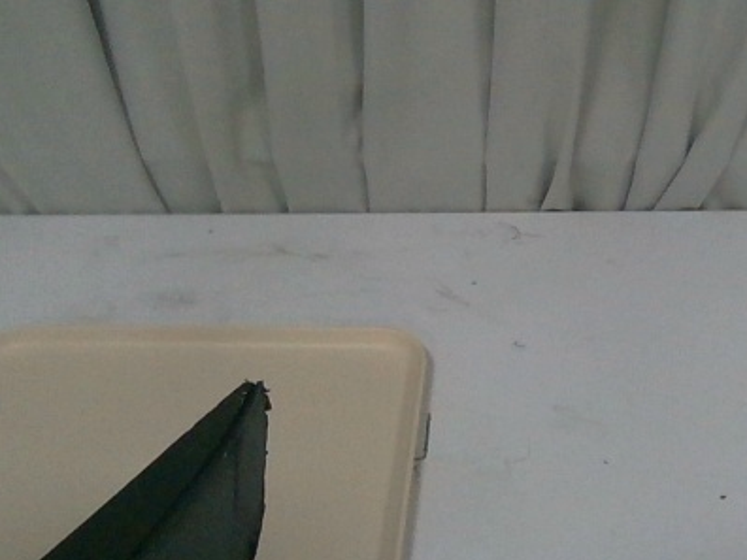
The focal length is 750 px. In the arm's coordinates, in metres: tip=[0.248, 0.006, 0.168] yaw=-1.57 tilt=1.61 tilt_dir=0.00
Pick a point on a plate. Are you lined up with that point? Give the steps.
Plate: at (329, 511)
Spot straight below the gripper: below the picture
Offset right in the picture: about -0.090 m
Offset up in the picture: about 0.195 m
Picture right, in the arm's axes = (cos(yaw), sin(yaw)) = (cos(-1.57), sin(-1.57)) = (0.001, -1.000)
Picture up, in the arm's axes = (-sin(yaw), cos(yaw)) = (1.000, 0.001)
Move = offset right * picture right + offset up * picture up = -0.090 * (0.001, -1.000) + 0.195 * (1.000, 0.001) = (0.195, 0.090) m
Goal = tip + move = (0.248, 0.006) + (0.195, 0.090) = (0.443, 0.096) m
Length of the move = sqrt(0.195^2 + 0.090^2) = 0.215 m
Lined up (within 0.02 m)? 0.215 >= 0.02, so no
